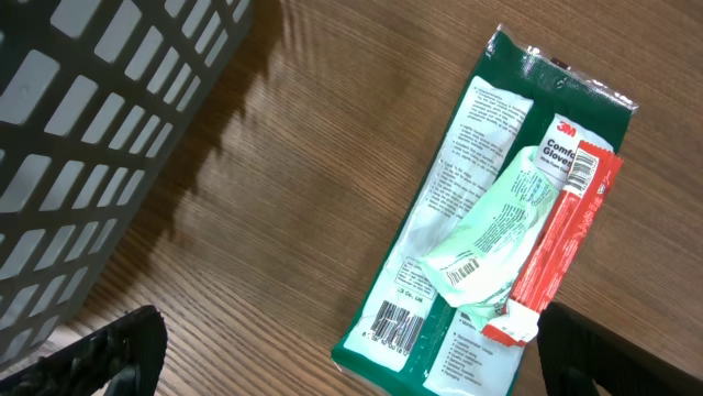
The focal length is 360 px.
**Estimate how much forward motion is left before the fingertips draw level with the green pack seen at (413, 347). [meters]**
around 0.122 meters

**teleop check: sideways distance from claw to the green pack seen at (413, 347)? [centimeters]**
4.6 centimeters to the right

